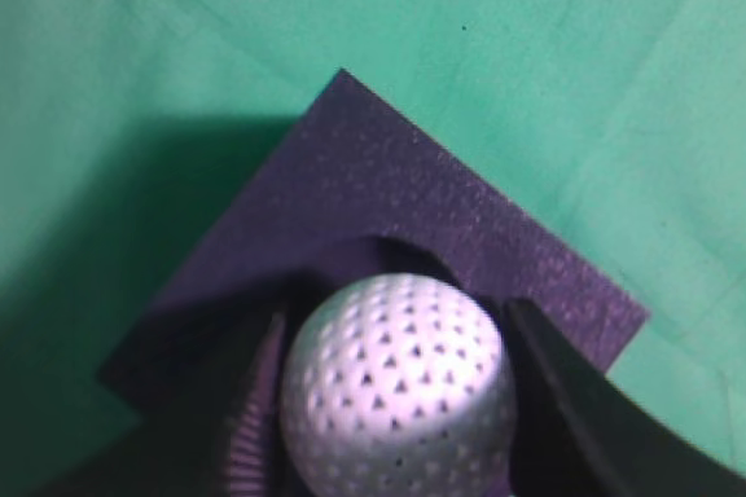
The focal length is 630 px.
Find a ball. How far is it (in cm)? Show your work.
Position in the image: (396, 387)
Edge pixels: (281, 385), (513, 385)
Size in pixels = 513 - 281 = 232 px
Real size: about 3.3 cm
Depth = focal length * real size / size in pixels = 630 * 3.3 / 232 = 9.0 cm
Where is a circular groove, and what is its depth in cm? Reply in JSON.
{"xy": [416, 251], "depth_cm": 12.7}
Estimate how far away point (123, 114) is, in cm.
21.7
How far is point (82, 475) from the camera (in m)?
0.065
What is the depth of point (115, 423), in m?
0.209
